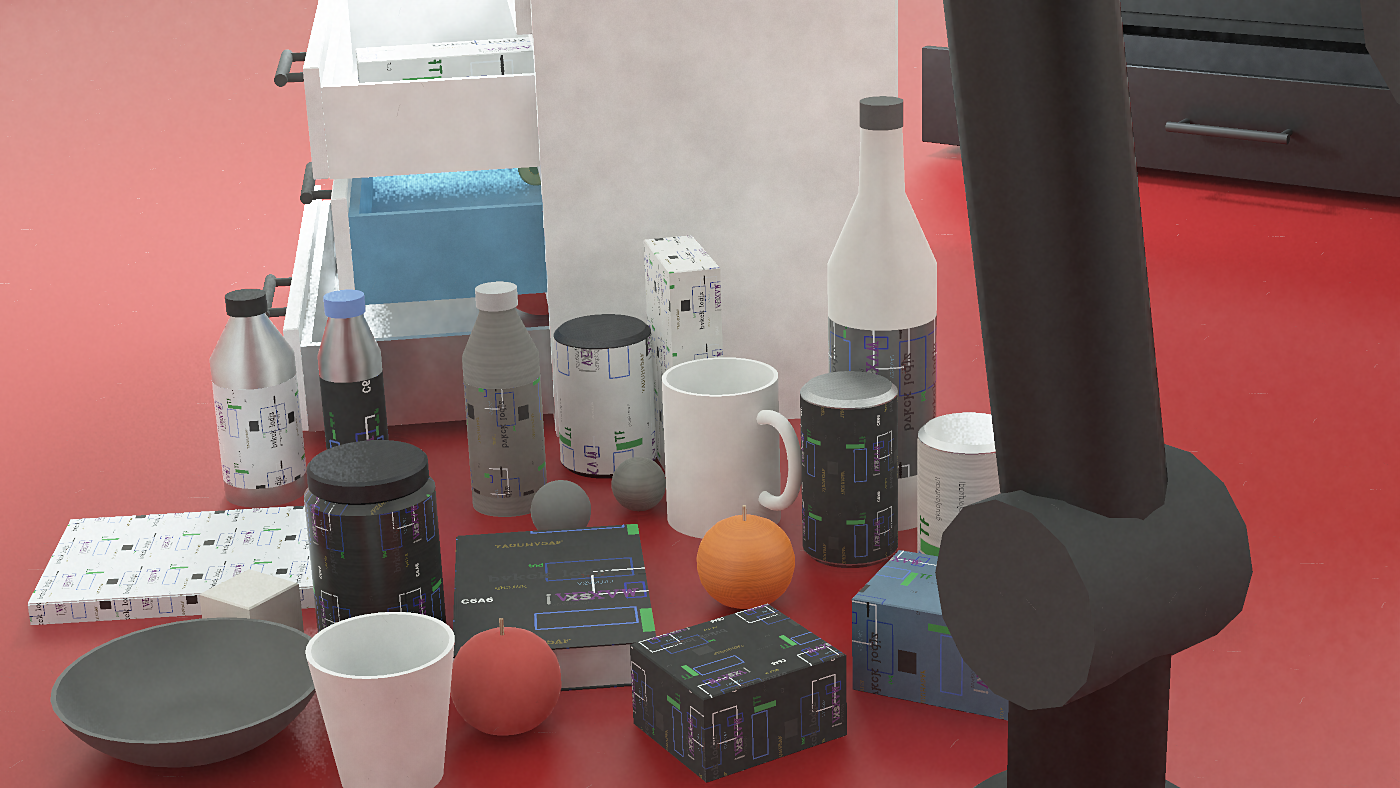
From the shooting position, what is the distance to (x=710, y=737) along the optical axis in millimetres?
1184

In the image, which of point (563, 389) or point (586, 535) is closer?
point (586, 535)

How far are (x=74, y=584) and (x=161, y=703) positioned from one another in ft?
0.59

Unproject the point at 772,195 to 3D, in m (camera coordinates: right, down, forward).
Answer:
(0.057, -0.155, 1.665)

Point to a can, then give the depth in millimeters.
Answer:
[604,393], 1594 millimeters

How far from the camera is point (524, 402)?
60.40 inches

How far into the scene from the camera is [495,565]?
4.616ft

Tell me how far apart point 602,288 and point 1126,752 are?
75.4 centimetres

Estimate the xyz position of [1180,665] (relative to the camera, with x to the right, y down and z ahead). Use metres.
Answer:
(0.294, 0.166, 1.306)

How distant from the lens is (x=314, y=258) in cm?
191.3

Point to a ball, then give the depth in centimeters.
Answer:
[638,483], 153.7 centimeters

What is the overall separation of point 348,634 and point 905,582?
333 mm

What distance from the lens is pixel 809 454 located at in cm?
143.9

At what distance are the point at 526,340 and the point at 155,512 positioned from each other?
0.31m

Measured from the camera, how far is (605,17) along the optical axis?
5.254ft

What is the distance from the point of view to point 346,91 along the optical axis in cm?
161.6

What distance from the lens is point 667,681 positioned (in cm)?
120.7

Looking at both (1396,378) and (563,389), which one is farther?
(1396,378)

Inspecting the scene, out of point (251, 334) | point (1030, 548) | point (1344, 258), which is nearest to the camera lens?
point (1030, 548)
